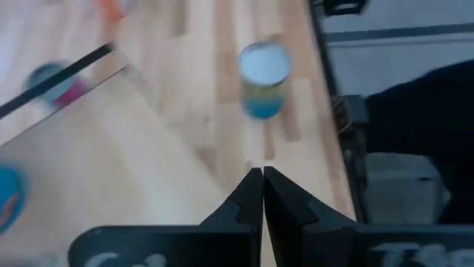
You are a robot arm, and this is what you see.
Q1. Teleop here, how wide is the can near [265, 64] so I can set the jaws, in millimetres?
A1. 55 millimetres

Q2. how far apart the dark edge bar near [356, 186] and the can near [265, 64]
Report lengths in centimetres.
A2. 21.4 centimetres

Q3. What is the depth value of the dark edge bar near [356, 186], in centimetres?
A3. 34.0 centimetres

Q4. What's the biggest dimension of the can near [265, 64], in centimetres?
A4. 11.3 centimetres

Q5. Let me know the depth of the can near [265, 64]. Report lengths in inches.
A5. 12.0 inches

